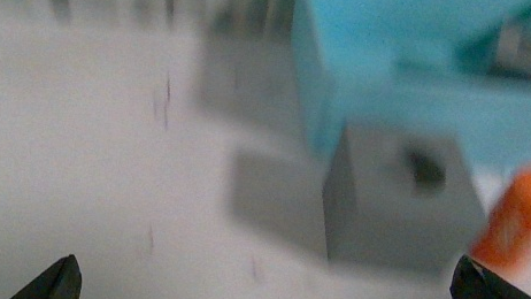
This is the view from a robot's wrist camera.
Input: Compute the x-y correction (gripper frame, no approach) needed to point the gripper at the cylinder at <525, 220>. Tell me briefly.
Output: Shift 214 millimetres to the right and 127 millimetres down.
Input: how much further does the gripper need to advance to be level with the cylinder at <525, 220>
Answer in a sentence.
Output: The gripper's remaining advance to be level with the cylinder at <525, 220> is 184 millimetres.
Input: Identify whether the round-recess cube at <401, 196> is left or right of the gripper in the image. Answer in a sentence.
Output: Relative to the gripper, the round-recess cube at <401, 196> is on the right.
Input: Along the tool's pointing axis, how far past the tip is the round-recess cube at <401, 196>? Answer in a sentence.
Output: Along the tool axis, the round-recess cube at <401, 196> sits beyond the tool tip by 202 millimetres.
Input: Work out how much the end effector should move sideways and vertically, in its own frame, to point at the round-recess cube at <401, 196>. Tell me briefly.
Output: Move 129 millimetres to the right and 119 millimetres down.
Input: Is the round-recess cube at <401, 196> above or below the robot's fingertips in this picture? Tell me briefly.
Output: The round-recess cube at <401, 196> appears above the robot's fingertips in the picture.
